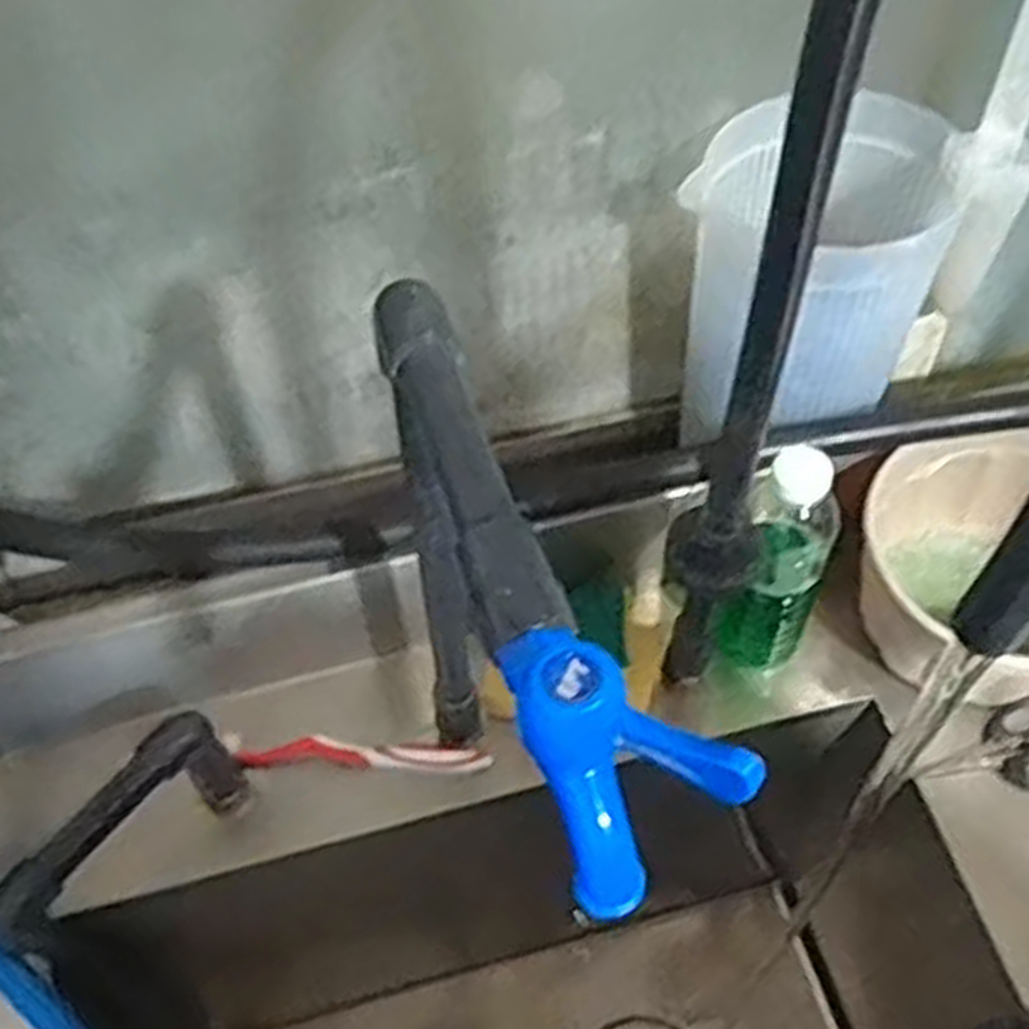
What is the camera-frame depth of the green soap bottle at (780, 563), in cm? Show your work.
Edge pixels: (815, 446), (749, 672)
Physical span across the view ≈ 14.1 cm
Span in pixels = √((815 − 749)² + (672 − 446)²) = 235 px
Focal length ≈ 1140 px
Depth = focal length × physical span / span in pixels = 1140 × 14.1 / 235 = 68.4 cm
